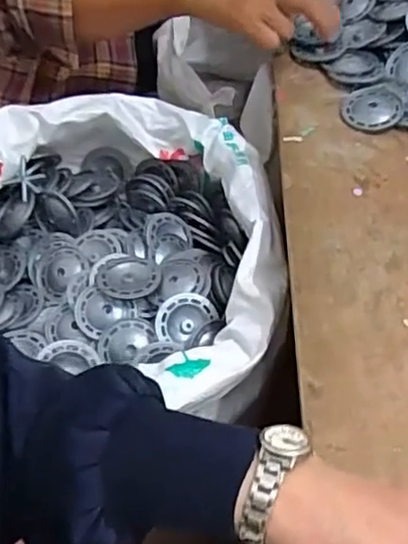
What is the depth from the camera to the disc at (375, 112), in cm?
56.9
